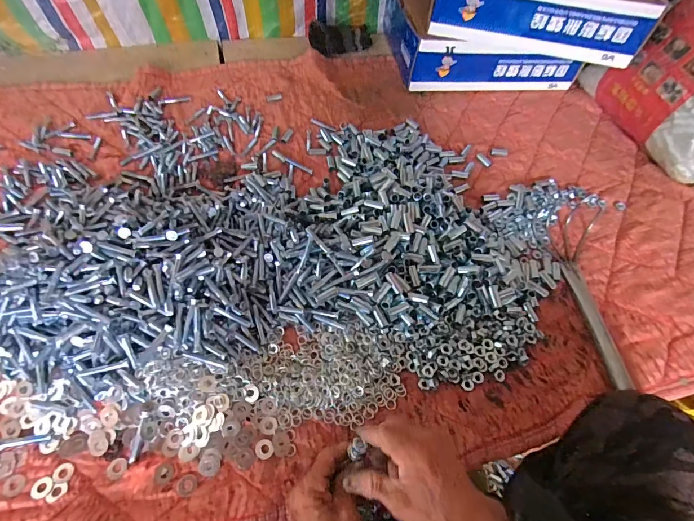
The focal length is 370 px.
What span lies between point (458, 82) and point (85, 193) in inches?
29.30

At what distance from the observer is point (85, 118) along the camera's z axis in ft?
2.33

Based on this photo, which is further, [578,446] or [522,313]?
[522,313]

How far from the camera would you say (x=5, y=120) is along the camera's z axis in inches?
27.48

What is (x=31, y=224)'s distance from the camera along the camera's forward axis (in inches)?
22.58

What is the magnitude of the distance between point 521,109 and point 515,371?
23.02 inches

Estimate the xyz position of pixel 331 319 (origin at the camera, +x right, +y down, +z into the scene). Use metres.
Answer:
(-0.022, 0.084, 0.535)

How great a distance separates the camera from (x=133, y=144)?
27.16 inches

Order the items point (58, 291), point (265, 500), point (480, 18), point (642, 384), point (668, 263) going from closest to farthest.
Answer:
point (265, 500)
point (58, 291)
point (642, 384)
point (668, 263)
point (480, 18)

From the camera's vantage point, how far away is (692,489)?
37.6cm

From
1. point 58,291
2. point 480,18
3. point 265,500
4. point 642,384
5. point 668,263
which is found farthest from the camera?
point 480,18

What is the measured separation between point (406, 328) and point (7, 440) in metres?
0.50

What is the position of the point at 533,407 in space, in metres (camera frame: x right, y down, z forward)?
(0.251, 0.198, 0.502)

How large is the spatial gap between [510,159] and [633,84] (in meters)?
0.25

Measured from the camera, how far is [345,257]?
550mm

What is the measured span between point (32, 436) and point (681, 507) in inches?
27.79

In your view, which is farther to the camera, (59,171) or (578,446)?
(59,171)

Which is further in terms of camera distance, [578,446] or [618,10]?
[618,10]

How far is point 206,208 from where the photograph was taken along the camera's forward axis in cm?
58.7

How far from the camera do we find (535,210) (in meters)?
0.66

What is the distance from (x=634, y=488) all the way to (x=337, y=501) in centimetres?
31.3

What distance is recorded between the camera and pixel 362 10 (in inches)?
34.92

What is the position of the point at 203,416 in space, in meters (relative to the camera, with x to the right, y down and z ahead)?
(-0.175, 0.192, 0.457)
